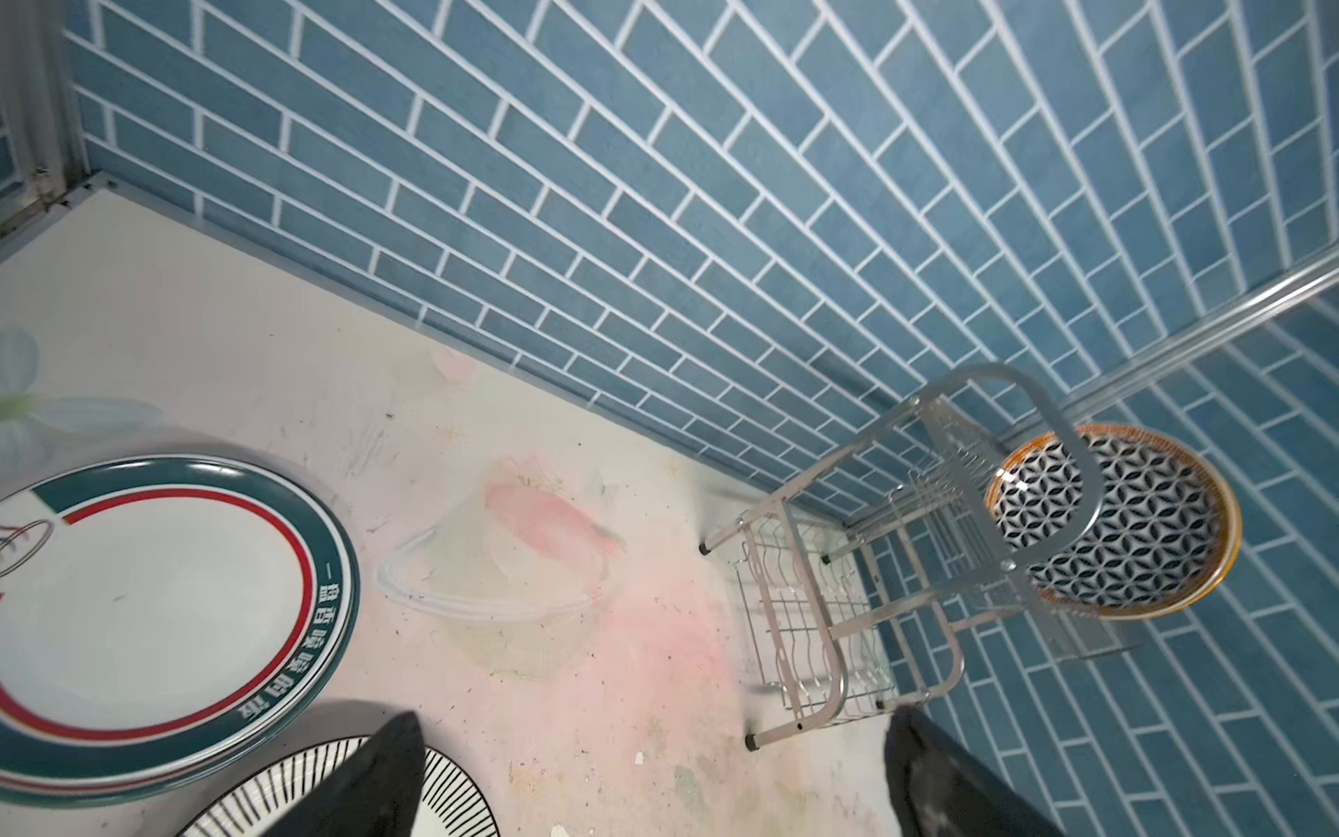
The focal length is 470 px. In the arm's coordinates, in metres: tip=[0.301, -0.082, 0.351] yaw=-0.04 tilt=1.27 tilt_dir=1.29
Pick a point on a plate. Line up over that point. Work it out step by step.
Plate: at (178, 570)
Where the gripper would land: (333, 833)
Error right in the picture ≈ -0.140 m
Error up in the picture ≈ 0.115 m
Picture right, in the arm's axes = (cos(yaw), sin(yaw)) = (cos(-0.04), sin(-0.04)) = (0.999, -0.040)
Picture up, in the arm's axes = (-sin(yaw), cos(yaw)) = (0.040, 0.999)
Move = error right · picture right + error up · picture up = -0.140 · (0.999, -0.040) + 0.115 · (0.040, 0.999) = (-0.135, 0.120) m
New position = tip + move = (0.301, -0.082) + (-0.135, 0.120) = (0.166, 0.038) m
Length of the move = √((-0.135)² + 0.120²) = 0.181 m
Lined up before moving (within 0.02 m)? 0.181 ≥ 0.02, so no
